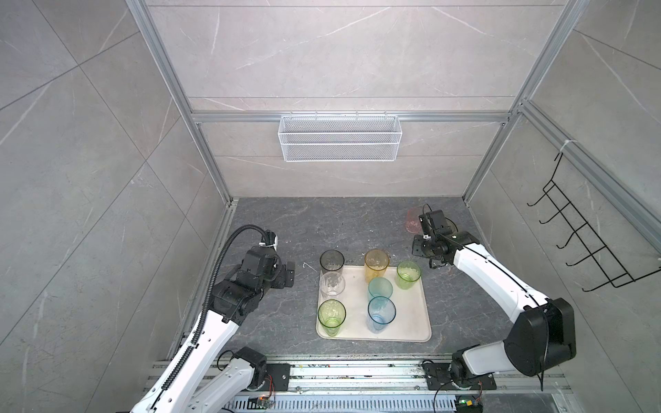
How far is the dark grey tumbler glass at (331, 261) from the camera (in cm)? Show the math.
Edge pixels: (318, 261), (344, 261)
Real size ≈ 8.8 cm
Size in the image = 344 − 318 = 26 px
Focal length ≈ 250 px
Depth = focal length × real size ÷ size in the image = 250 × 8.8 ÷ 26 = 84.6 cm
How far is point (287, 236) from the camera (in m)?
1.092
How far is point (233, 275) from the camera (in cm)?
54.4
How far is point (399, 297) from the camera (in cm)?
91.5
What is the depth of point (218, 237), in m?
1.127
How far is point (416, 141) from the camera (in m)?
1.039
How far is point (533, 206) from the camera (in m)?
0.835
